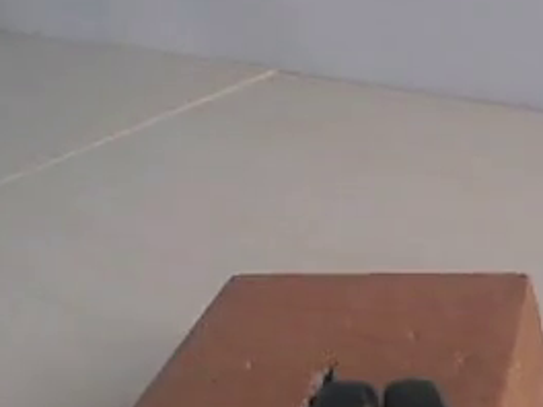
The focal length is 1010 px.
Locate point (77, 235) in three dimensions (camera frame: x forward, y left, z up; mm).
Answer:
(793, 147, -24)

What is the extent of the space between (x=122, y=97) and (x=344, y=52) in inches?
10.07

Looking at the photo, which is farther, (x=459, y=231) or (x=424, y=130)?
(x=424, y=130)

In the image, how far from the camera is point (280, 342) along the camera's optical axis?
1.289 ft

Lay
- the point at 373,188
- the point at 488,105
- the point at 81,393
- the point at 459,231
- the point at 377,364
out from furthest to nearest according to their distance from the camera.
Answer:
the point at 488,105, the point at 373,188, the point at 459,231, the point at 81,393, the point at 377,364

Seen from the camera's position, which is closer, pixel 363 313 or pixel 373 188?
pixel 363 313

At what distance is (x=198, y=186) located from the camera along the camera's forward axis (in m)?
0.83

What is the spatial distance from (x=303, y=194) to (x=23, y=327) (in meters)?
0.23

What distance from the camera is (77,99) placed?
1.12m

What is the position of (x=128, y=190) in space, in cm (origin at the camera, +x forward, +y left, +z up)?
(86.0, 11.8, 1.1)

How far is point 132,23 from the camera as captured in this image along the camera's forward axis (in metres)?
1.26

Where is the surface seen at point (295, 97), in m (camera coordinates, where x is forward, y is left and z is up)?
(0.989, -0.023, 0.104)

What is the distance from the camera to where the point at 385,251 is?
0.66 metres

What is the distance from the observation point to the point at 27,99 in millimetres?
1163

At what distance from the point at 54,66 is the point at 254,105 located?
0.38 m

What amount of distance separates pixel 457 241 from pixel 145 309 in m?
0.21

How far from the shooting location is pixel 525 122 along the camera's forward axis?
0.82 metres

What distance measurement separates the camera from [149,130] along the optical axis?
3.235 ft

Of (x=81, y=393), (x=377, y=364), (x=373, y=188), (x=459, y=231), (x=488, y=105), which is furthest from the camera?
(x=488, y=105)

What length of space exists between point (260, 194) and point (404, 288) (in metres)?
0.39

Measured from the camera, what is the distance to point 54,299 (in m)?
0.70

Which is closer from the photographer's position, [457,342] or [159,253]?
[457,342]

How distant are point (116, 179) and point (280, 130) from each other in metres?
0.15
